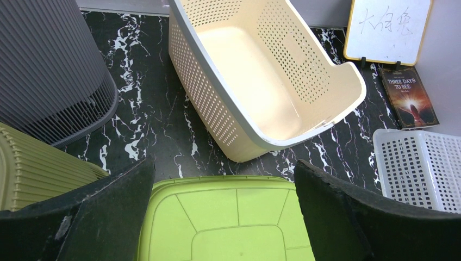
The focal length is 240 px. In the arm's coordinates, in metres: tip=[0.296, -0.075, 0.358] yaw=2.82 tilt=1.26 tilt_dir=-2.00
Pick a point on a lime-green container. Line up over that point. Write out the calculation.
Lime-green container: at (221, 217)
Spot straight below the gripper: (177, 200)
Offset right in the image ≈ 0.076 m
Offset up in the image ≈ -0.026 m
Image right, in the arm's axes = (cos(yaw), sin(yaw)) = (cos(2.82), sin(2.82)) = (-0.949, 0.316)
Image up, in the arm's axes = (-sin(yaw), cos(yaw)) = (-0.316, -0.949)
Move = offset right × image right + offset up × image up = 0.076 × (-0.949, 0.316) + (-0.026) × (-0.316, -0.949) = (-0.064, 0.049) m
Target = tip + move = (0.296, -0.075) + (-0.064, 0.049) = (0.232, -0.026) m
Distance to move = √((-0.064)² + 0.049²) = 0.081 m
Lined up already (within 0.02 m)? 0.081 ≥ 0.02, so no
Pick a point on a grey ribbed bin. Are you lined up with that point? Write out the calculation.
Grey ribbed bin: at (60, 92)
Spot straight below the gripper: (177, 200)
Offset right in the image ≈ -0.181 m
Offset up in the image ≈ 0.134 m
Image right, in the arm's axes = (cos(yaw), sin(yaw)) = (cos(2.82), sin(2.82)) = (-0.949, 0.316)
Image up, in the arm's axes = (-sin(yaw), cos(yaw)) = (-0.316, -0.949)
Move = offset right × image right + offset up × image up = -0.181 × (-0.949, 0.316) + 0.134 × (-0.316, -0.949) = (0.129, -0.184) m
Target = tip + move = (0.296, -0.075) + (0.129, -0.184) = (0.425, -0.259) m
Distance to move = √(0.129² + (-0.184)²) = 0.225 m
Lined up (within 0.02 m)? 0.225 ≥ 0.02, so no
